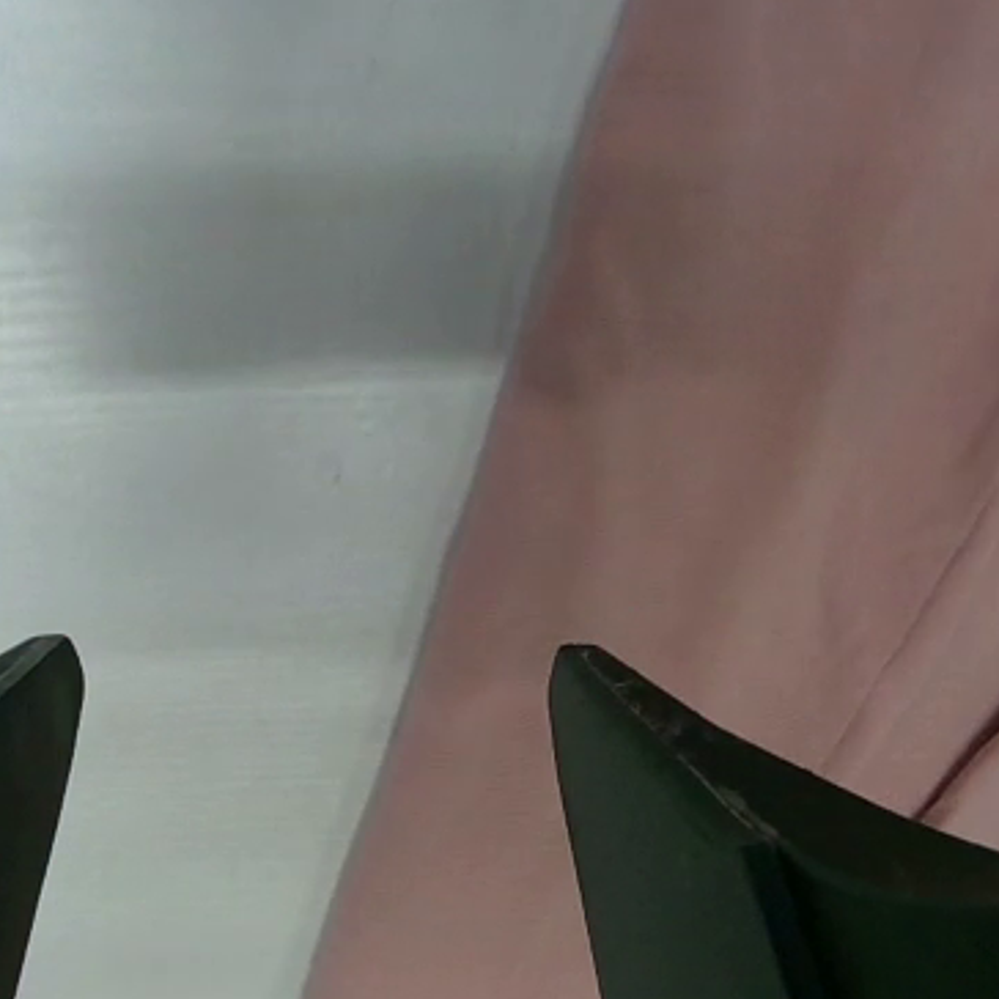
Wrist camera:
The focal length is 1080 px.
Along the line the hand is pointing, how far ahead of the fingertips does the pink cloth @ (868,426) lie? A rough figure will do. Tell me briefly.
About 7 centimetres.
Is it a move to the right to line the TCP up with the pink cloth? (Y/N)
Y.
